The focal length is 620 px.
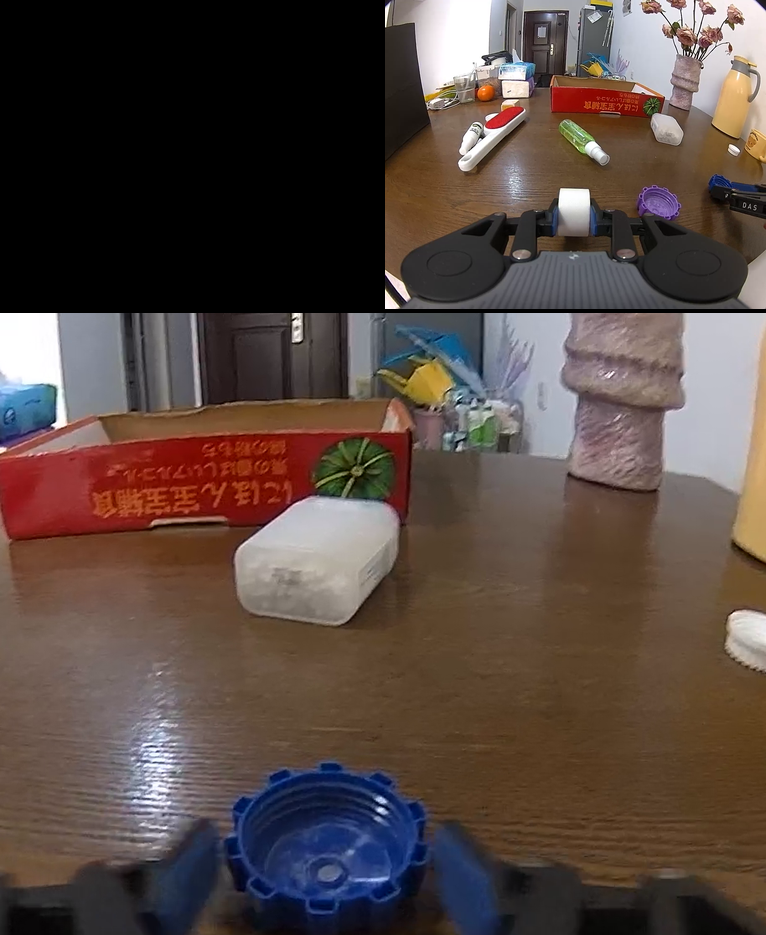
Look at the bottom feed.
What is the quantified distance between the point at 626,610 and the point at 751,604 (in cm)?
10.9

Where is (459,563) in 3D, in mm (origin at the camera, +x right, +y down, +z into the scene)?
(48, -38, 390)

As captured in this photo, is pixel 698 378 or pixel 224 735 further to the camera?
pixel 698 378

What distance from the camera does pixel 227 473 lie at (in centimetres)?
42.9

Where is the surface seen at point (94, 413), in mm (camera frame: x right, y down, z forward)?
(-1479, -1148, 2909)

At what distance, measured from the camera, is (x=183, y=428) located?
2.047 ft

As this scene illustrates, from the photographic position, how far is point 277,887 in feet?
0.45

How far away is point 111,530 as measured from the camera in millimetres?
444

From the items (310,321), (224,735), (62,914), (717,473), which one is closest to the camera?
(62,914)

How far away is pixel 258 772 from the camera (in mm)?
207

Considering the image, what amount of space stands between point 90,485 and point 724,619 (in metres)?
0.44

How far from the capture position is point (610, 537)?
465 millimetres

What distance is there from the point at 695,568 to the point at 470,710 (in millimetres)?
269

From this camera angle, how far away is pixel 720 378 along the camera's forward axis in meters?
0.82

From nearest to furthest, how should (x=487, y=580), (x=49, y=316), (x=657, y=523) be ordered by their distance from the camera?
(x=487, y=580), (x=657, y=523), (x=49, y=316)

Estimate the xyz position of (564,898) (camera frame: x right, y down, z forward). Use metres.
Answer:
(0.027, 0.039, 0.082)

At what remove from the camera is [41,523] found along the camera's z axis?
437 millimetres

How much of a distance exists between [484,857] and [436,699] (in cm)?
14.4

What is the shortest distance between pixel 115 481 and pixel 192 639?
204 mm

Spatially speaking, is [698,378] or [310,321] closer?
[698,378]

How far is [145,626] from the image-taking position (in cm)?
30.4

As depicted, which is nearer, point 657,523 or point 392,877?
point 392,877

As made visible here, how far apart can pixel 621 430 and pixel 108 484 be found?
0.49m
